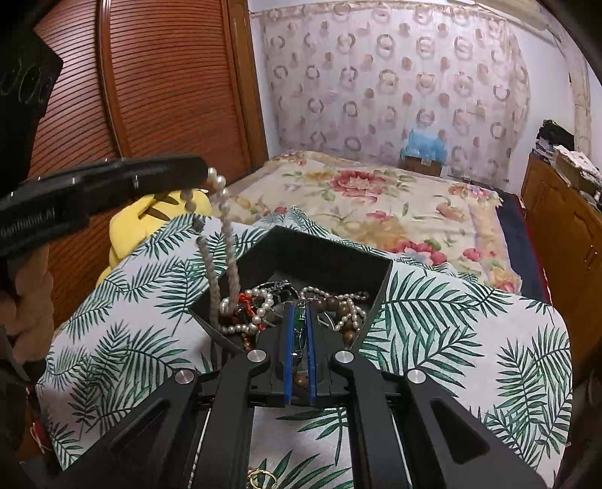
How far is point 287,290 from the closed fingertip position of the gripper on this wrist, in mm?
98

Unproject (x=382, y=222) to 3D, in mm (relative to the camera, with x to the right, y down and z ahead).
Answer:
(297, -114, 799)

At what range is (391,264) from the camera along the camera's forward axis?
0.182m

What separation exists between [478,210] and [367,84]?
1.357 meters

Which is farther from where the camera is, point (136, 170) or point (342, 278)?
point (342, 278)

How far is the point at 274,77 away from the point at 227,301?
226.4cm

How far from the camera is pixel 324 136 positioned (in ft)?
6.337

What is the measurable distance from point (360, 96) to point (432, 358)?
6.547 ft

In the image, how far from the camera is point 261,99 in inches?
72.52

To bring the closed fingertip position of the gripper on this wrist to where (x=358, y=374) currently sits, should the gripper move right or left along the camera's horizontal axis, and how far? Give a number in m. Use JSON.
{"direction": "right", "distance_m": 0.018}

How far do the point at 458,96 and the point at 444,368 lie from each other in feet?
6.482

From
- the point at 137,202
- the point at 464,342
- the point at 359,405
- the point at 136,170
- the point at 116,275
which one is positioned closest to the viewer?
the point at 359,405

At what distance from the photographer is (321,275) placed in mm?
238

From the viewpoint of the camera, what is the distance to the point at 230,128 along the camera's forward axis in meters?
1.095

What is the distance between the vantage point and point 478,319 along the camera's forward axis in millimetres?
182

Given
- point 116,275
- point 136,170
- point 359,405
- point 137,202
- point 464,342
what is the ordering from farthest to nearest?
point 137,202 > point 116,275 > point 464,342 > point 136,170 > point 359,405

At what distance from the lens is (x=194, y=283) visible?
0.898 ft

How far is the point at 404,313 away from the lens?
21.0cm

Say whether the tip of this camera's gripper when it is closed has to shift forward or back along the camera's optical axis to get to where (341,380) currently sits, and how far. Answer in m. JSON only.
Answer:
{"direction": "back", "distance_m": 0.059}

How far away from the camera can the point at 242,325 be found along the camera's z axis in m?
0.193

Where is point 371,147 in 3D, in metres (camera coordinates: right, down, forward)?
(0.624, -0.920, 1.798)

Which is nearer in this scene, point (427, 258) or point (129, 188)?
point (129, 188)

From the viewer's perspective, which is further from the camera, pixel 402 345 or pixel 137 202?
pixel 137 202

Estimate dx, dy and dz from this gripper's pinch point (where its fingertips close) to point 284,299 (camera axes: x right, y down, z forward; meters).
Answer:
(-0.016, 0.007, 0.087)

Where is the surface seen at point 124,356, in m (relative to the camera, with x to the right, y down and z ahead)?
(-0.206, 0.120, 0.194)

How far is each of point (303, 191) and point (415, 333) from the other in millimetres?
931

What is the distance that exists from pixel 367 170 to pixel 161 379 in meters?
1.260
